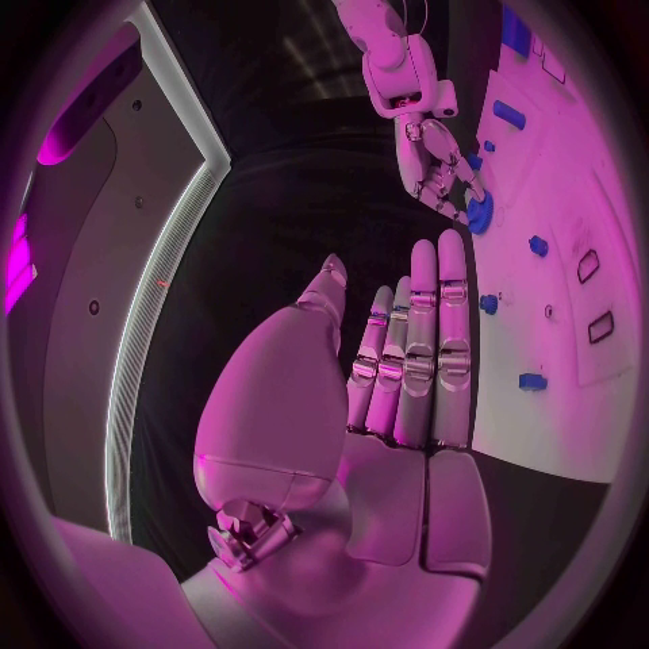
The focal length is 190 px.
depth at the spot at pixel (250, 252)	0.814 metres.
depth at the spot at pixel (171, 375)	0.742 metres.
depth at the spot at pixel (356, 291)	0.633 metres.
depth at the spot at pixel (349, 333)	0.600 metres.
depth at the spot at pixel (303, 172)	0.895 metres.
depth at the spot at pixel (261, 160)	1.067 metres.
